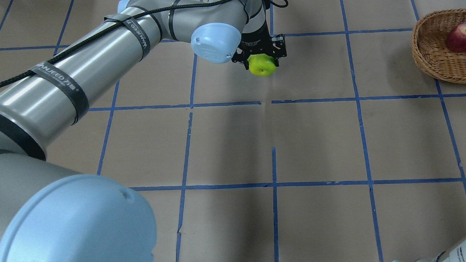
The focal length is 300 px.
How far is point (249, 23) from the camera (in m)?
0.610
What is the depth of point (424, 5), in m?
0.997
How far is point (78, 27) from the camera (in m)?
1.041
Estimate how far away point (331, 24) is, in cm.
98.8
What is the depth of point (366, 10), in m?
1.000
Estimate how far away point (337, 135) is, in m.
0.831
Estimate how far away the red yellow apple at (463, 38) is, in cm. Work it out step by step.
Actual size ≈ 8.2 cm
Edge pixels: (463, 23), (463, 52)
Size in the image = 52 − 23 = 29 px
Distance from the camera = focal length × actual size ÷ size in the image = 300 × 8.2 ÷ 29 = 84.8 cm
